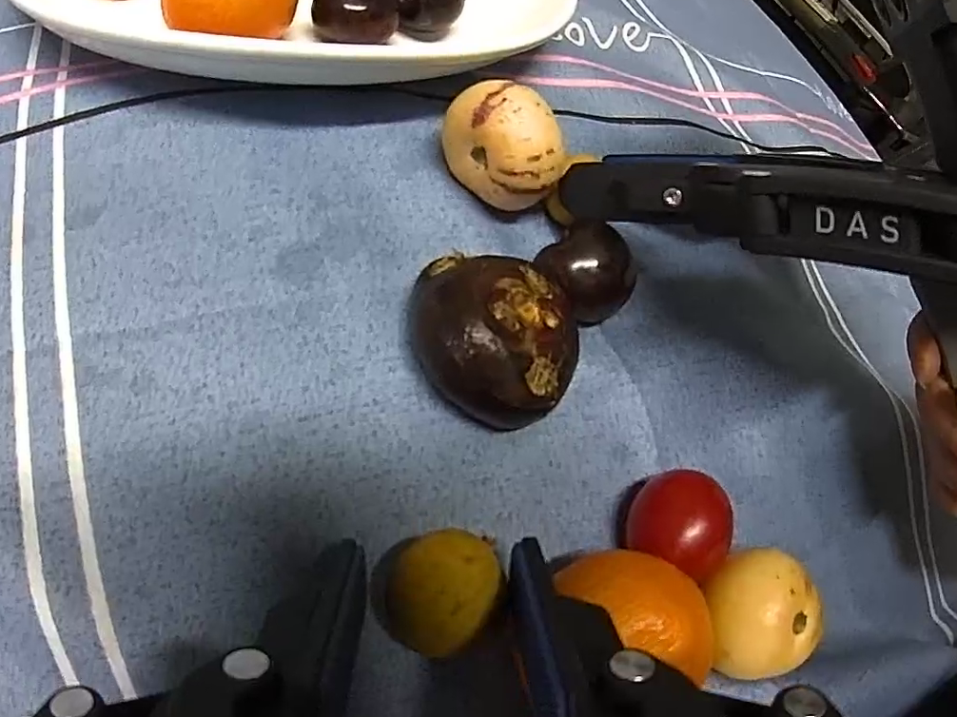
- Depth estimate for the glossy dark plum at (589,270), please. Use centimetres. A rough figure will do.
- The camera is 16 centimetres from the glossy dark plum at (589,270).
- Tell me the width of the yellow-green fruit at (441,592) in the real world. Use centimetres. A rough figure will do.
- Close to 2 centimetres.
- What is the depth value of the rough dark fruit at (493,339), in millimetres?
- It's roughly 136 millimetres from the lens.
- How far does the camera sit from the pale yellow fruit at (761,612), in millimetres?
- Maybe 121 millimetres.
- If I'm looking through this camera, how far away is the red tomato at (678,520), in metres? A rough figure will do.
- I'd say 0.13 metres.
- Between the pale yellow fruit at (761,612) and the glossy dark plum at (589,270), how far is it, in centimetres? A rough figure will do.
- Close to 10 centimetres.
